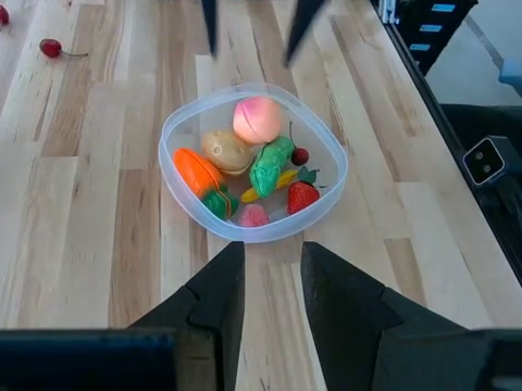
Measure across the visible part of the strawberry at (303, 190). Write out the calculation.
True size ~ 2.8 cm
Edge pixels: (288, 190), (317, 190)
Apparent size = 317 - 288 = 29 px
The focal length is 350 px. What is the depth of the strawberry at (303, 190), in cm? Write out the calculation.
Distance = focal length * true size / apparent size = 350 * 2.8 / 29 = 33.8 cm
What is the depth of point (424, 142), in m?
0.460
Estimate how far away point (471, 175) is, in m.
0.427
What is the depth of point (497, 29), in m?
2.430
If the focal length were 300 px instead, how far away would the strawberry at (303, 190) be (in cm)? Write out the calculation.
Distance = focal length * true size / apparent size = 300 * 2.8 / 29 = 29.0 cm
